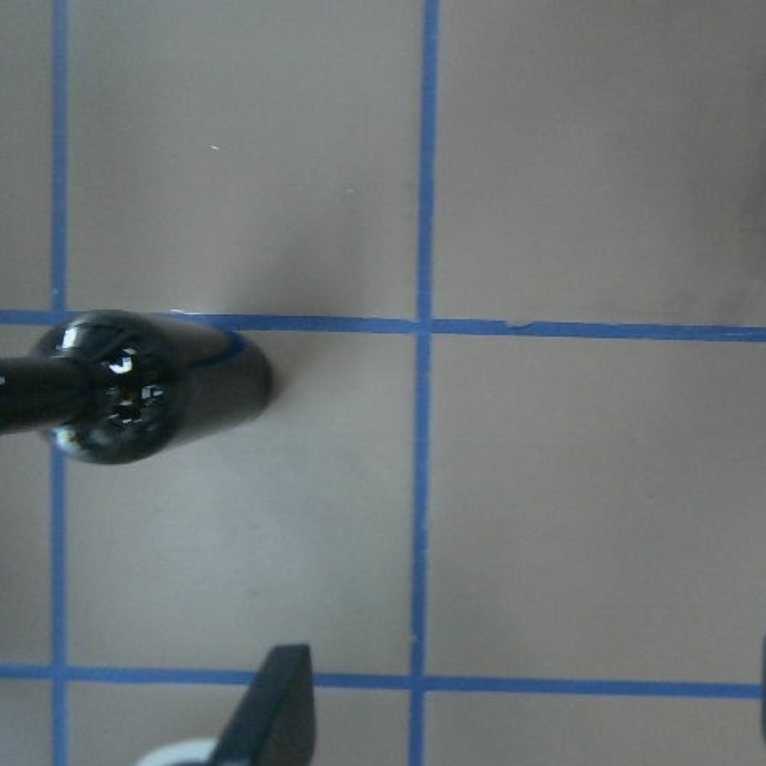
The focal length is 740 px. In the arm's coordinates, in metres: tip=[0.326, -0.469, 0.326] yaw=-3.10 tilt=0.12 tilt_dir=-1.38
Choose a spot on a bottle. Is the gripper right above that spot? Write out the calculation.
Bottle: pixel (117, 386)
Going straight down, the gripper lands at: (507, 482)
Offset right in the image ≈ -0.169 m
Offset up in the image ≈ 0.063 m
Image right, in the arm's axes = (cos(yaw), sin(yaw)) = (cos(-3.10), sin(-3.10)) = (-0.999, -0.042)
Image up, in the arm's axes = (-sin(yaw), cos(yaw)) = (0.042, -0.999)
Move = offset right × image right + offset up × image up = -0.169 × (-0.999, -0.042) + 0.063 × (0.042, -0.999) = (0.171, -0.056) m
Goal = tip + move = (0.326, -0.469) + (0.171, -0.056) = (0.497, -0.525) m
Length of the move = √(0.171² + (-0.056)²) = 0.180 m
Lined up (within 0.02 m)? 0.180 ≥ 0.02, so no
